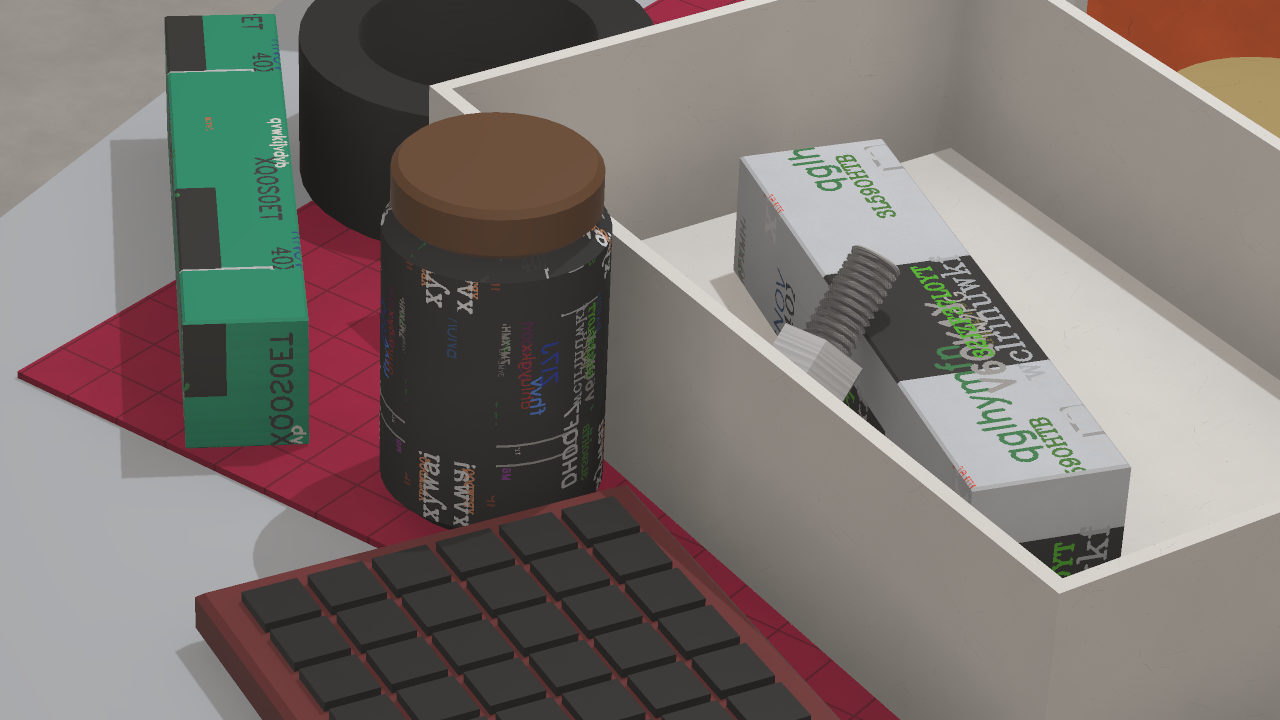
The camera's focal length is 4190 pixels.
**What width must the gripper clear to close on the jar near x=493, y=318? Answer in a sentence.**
My estimate is 6.2 centimeters.

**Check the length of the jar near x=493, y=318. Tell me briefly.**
Best guess, 11.2 centimeters.

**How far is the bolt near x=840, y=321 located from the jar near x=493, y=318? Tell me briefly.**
~10.8 centimeters

